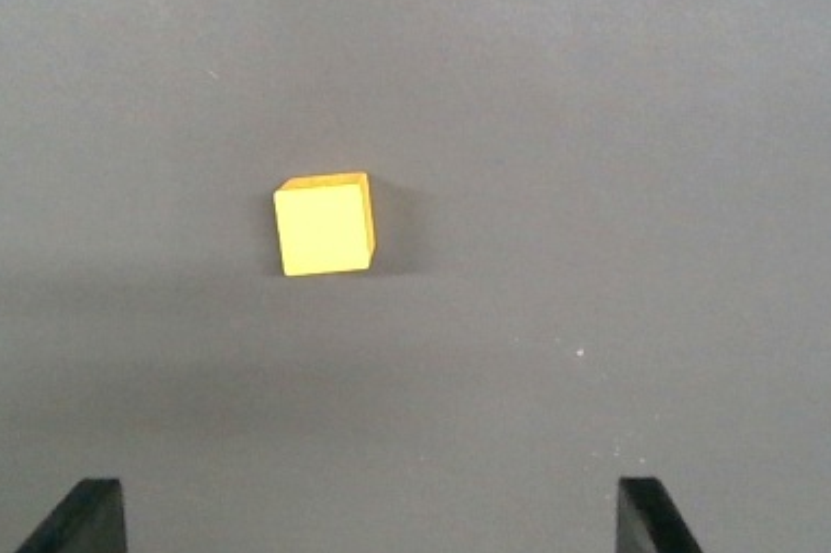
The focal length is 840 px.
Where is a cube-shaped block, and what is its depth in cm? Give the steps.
Pixel: (324, 213)
Edge pixels: (320, 177), (329, 272)
Apparent size = √((329 − 320)² + (272 − 177)²) = 95 px
Real size ≈ 5.5 cm
Depth = focal length × real size ÷ apparent size = 840 × 5.5 ÷ 95 = 48.6 cm
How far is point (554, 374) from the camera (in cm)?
54.7
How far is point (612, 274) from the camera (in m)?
0.534
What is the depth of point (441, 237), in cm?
53.2
